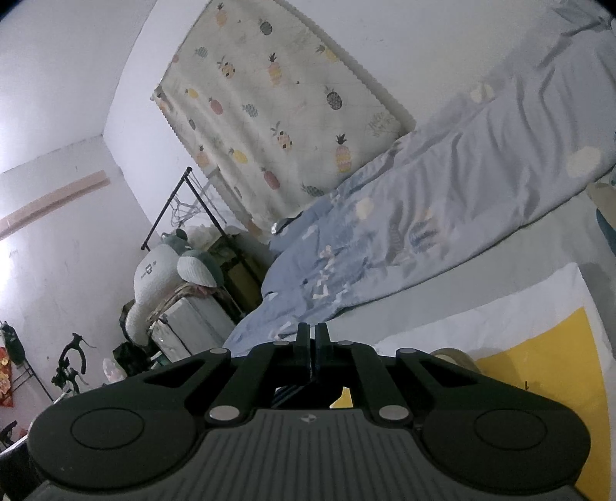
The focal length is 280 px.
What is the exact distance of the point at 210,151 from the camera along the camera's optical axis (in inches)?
65.62

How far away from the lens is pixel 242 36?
1.205 metres

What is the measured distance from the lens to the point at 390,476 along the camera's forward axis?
0.037 m

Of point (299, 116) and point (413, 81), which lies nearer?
point (413, 81)

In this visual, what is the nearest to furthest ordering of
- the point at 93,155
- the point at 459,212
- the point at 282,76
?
1. the point at 459,212
2. the point at 282,76
3. the point at 93,155

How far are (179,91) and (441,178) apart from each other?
176.6cm

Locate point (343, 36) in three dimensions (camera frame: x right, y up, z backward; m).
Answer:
(0.168, 1.037, -1.024)

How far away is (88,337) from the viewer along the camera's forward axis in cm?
164.5

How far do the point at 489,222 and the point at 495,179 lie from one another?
0.461 ft

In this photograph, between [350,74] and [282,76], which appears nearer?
[350,74]

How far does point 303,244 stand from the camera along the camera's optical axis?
124.0cm

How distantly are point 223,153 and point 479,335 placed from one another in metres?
1.691

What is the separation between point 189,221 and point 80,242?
107.3 centimetres

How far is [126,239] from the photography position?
84.37 inches

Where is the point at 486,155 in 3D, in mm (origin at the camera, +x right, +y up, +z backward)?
(451, 266, -590)

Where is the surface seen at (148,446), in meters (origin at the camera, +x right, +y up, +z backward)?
(-0.030, -0.035, -0.040)

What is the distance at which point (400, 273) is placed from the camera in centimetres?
62.7

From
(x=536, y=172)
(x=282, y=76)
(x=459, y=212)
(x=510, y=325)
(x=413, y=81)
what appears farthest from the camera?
(x=282, y=76)

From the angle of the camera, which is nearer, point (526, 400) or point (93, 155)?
point (526, 400)

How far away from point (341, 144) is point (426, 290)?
3.160ft

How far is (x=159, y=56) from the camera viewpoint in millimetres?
1510

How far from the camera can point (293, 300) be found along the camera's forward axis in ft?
3.281

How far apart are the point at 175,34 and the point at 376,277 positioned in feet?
6.702
